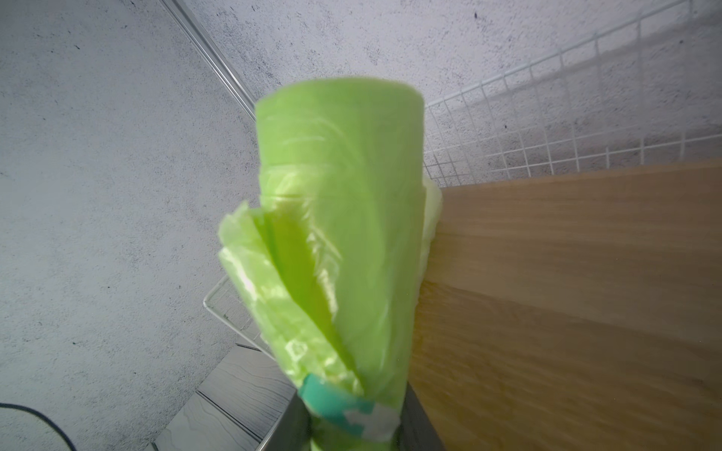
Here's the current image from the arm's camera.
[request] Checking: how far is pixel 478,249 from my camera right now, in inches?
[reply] 6.3in
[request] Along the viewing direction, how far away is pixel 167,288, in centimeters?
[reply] 56.3cm
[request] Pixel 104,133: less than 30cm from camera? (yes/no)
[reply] No
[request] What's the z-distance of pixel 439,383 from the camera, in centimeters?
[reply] 11.8cm
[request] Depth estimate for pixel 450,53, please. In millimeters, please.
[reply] 290mm
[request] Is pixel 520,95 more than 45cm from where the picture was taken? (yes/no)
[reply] No
